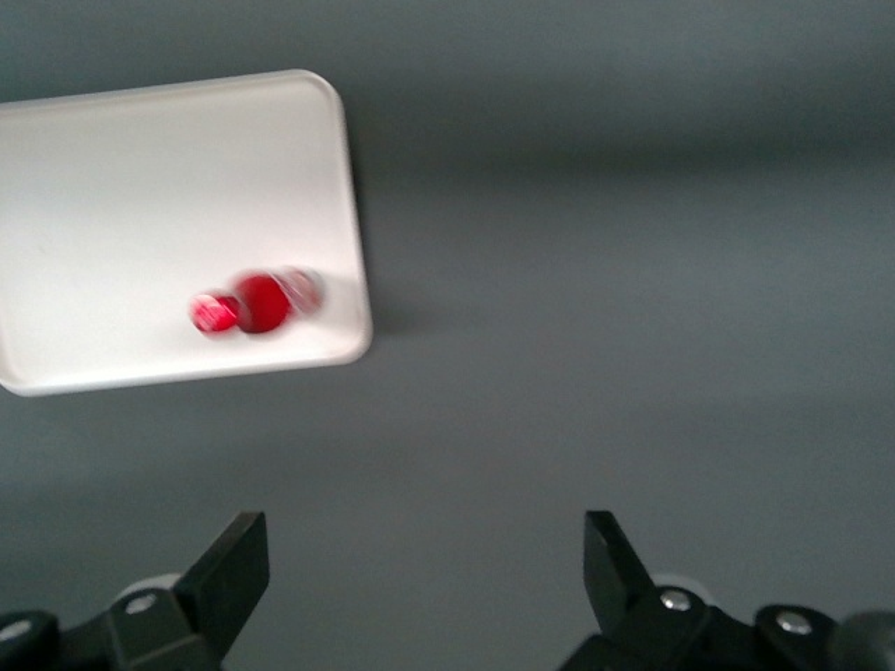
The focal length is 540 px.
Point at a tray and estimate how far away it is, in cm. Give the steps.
Position in the image: (144, 195)
Opposite edges: (156, 87), (188, 377)
Apparent size = √((188 − 156)² + (377 − 87)²) = 292 px
True size ≈ 27.0 cm
Depth = focal length × true size / apparent size = 540 × 27.0 / 292 = 49.9 cm
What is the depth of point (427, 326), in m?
0.519
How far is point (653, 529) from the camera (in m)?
0.552
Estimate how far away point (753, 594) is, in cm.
56.3
